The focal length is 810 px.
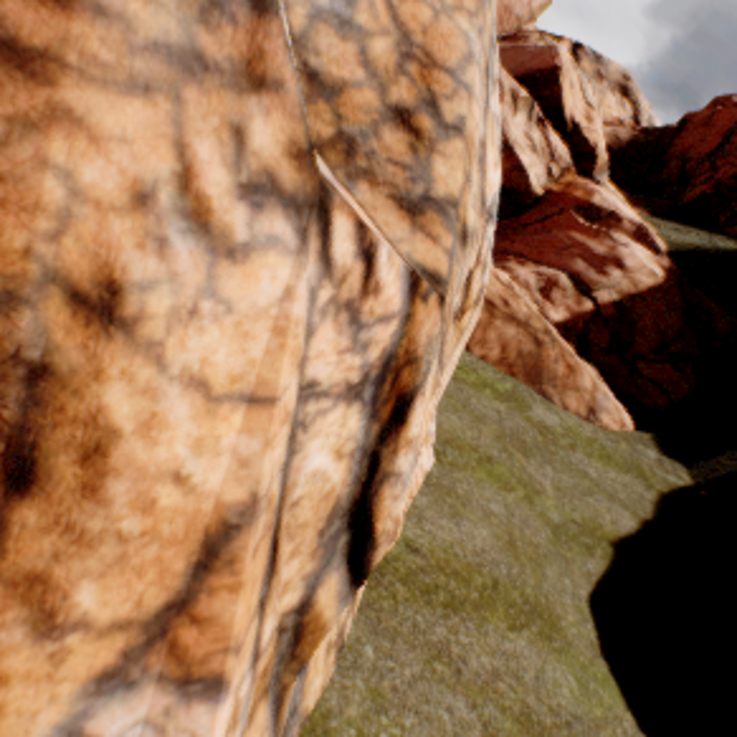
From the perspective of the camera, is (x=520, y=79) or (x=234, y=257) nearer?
(x=234, y=257)

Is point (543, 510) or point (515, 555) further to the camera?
point (543, 510)

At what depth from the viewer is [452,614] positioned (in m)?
9.58

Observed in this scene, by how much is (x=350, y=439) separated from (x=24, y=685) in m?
2.52

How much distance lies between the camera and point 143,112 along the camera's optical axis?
11.9 ft

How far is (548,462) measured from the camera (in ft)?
47.5

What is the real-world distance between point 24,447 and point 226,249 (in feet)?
4.25

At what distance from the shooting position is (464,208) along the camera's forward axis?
21.5 feet

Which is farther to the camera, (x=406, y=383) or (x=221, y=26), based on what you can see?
(x=406, y=383)

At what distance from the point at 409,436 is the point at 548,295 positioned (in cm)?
1577

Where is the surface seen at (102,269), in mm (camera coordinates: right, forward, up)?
(-1107, 3630, 427)

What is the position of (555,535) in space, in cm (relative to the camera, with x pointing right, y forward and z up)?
(300, 1254, -262)

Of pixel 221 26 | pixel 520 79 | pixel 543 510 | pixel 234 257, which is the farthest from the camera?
pixel 520 79

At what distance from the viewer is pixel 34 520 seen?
363 cm

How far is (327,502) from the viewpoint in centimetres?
571

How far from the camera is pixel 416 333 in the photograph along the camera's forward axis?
5.90m

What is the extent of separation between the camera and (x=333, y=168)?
5662mm

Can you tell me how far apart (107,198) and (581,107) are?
30057 millimetres

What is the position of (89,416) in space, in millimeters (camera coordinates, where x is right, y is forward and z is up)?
(-1186, 3725, -204)

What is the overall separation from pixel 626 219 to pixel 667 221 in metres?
17.7

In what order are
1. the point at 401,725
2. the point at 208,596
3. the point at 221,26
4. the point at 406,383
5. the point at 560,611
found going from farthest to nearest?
the point at 560,611, the point at 401,725, the point at 406,383, the point at 208,596, the point at 221,26

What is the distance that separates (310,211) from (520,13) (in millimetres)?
78826

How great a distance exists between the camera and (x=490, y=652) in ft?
30.8
